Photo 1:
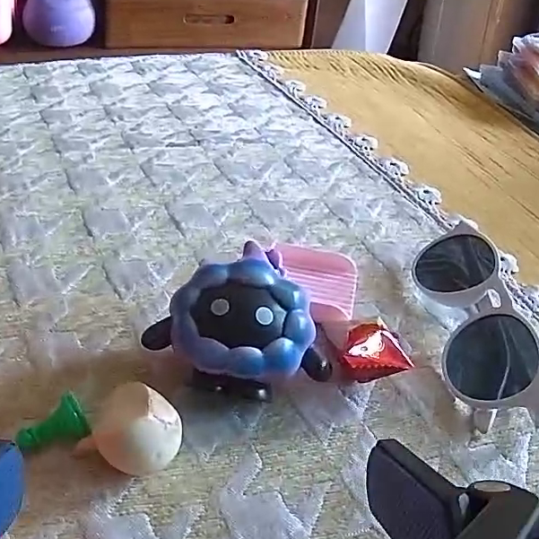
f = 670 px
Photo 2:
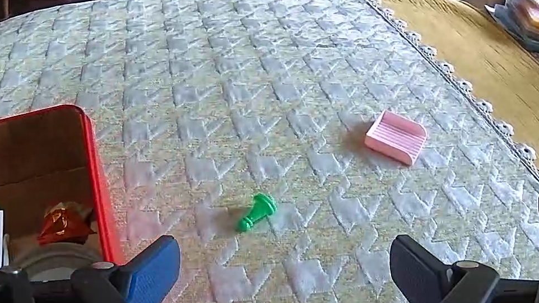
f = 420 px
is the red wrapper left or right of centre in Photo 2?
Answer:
Left
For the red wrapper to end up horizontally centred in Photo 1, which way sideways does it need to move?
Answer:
Left
